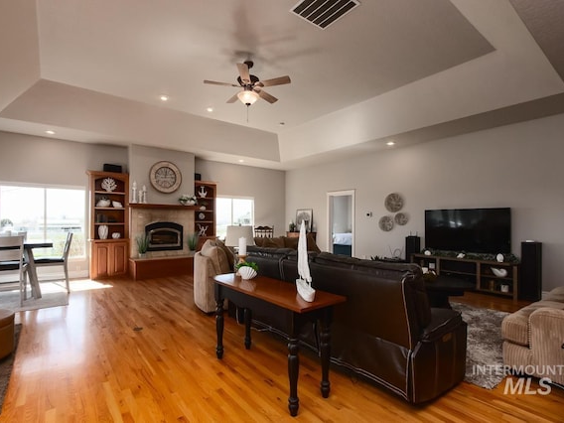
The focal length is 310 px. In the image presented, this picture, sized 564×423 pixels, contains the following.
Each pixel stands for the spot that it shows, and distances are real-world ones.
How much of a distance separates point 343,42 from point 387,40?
528 millimetres

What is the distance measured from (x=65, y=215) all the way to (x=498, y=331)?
808cm

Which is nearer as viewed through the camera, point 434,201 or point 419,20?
point 419,20

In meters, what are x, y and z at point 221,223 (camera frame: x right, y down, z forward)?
(-1.81, 0.37, 9.18)

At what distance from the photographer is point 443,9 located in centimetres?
322

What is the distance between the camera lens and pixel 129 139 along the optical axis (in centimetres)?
640

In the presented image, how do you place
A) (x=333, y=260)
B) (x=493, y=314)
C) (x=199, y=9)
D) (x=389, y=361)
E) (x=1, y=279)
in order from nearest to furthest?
(x=389, y=361), (x=333, y=260), (x=199, y=9), (x=493, y=314), (x=1, y=279)

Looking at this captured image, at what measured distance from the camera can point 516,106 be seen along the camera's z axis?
462cm

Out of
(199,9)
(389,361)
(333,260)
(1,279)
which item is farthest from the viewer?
(1,279)

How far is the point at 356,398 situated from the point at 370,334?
1.58 ft

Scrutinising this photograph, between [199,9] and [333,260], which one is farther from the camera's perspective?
[199,9]

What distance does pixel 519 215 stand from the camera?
5476 millimetres

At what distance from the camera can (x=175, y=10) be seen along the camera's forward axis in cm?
320

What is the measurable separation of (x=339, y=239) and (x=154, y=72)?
716cm

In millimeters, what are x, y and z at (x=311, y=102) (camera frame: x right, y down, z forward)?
(538, -2029, 5779)

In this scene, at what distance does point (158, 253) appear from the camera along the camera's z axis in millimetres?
7268

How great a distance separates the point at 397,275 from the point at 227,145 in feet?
20.2

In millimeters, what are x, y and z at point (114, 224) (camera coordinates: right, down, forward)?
(-3917, 313, 7084)

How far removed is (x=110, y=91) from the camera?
16.8 ft

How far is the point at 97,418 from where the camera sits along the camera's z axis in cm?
200

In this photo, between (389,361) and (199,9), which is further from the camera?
(199,9)

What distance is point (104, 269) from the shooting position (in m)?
6.70

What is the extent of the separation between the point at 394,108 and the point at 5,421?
6.09 m
